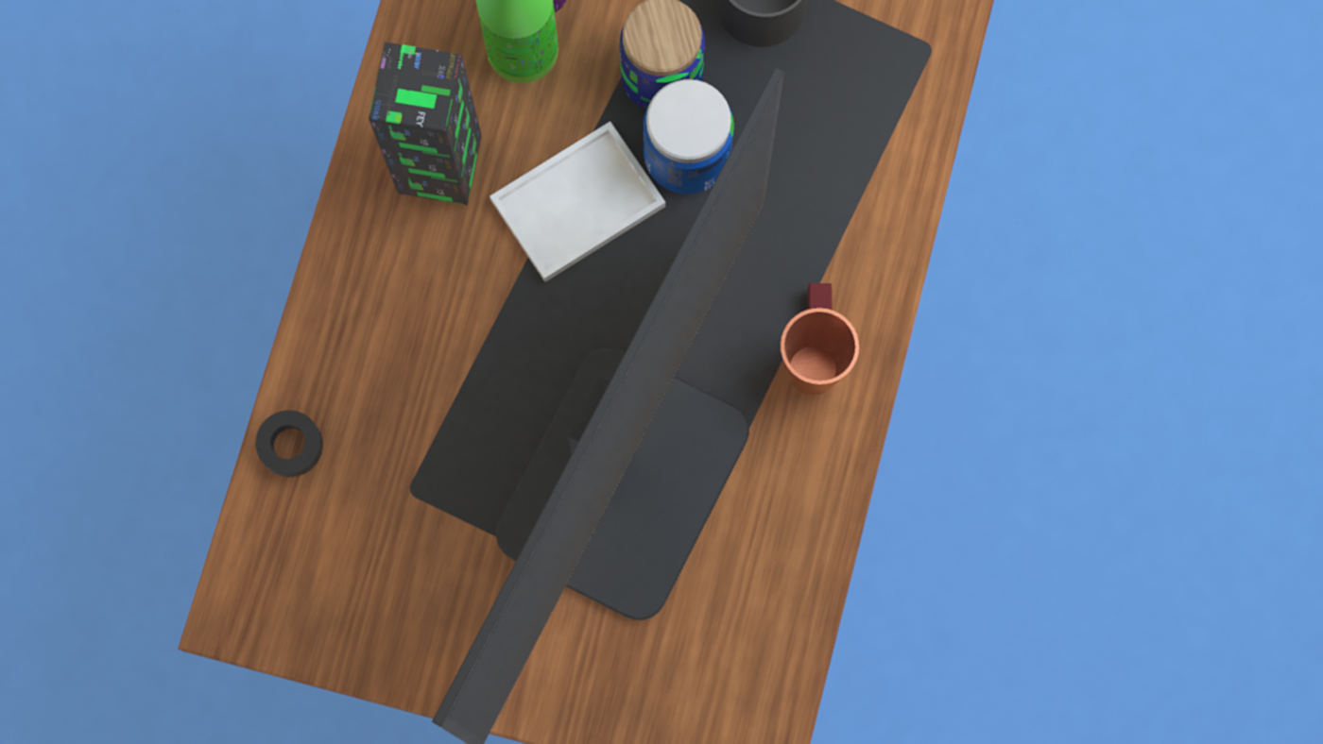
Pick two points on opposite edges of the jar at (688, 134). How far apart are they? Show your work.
Actual span: about 11.1 cm
Edge pixels: (688, 79), (688, 193)
Span in the image = 193 - 79 = 114 px
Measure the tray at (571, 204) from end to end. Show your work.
Actual span: about 13.7 cm
Edge pixels: (517, 239), (638, 163)
Span in the image = sqrt((638 - 517)^2 + (239 - 163)^2) = 143 px
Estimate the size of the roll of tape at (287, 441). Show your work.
Actual span: about 6.3 cm
Edge pixels: (265, 419), (313, 467)
Span in the image = sqrt((313 - 265)^2 + (467 - 419)^2) = 68 px
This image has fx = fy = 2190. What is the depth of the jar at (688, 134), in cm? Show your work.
Distance from the camera = focal length * actual span / span in the image = 2190 * 11.1 / 114 = 213.2 cm
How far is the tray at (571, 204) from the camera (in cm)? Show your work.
Distance from the camera = focal length * actual span / span in the image = 2190 * 13.7 / 143 = 209.8 cm
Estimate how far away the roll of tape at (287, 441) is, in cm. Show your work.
Distance from the camera = focal length * actual span / span in the image = 2190 * 6.3 / 68 = 202.9 cm
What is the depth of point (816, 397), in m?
2.04
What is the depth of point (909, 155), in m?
2.10
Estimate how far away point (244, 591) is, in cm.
200.3
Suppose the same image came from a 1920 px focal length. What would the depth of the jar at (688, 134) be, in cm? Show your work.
Distance from the camera = focal length * actual span / span in the image = 1920 * 11.1 / 114 = 186.9 cm
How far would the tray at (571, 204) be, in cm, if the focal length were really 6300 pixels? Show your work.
Distance from the camera = focal length * actual span / span in the image = 6300 * 13.7 / 143 = 603.6 cm
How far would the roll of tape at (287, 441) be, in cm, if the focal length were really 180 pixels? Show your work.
Distance from the camera = focal length * actual span / span in the image = 180 * 6.3 / 68 = 16.7 cm
